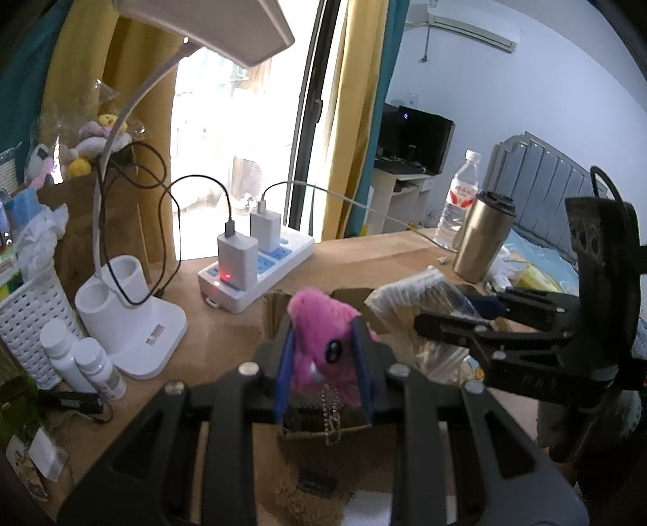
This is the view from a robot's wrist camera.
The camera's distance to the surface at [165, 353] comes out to 19.4cm.
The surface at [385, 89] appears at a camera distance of 87.8cm.
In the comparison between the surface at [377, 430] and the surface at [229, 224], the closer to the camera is the surface at [377, 430].
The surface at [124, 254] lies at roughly 23.0cm from the camera.
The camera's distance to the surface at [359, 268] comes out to 39.9cm.
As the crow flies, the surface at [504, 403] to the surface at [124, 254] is 49.1cm.
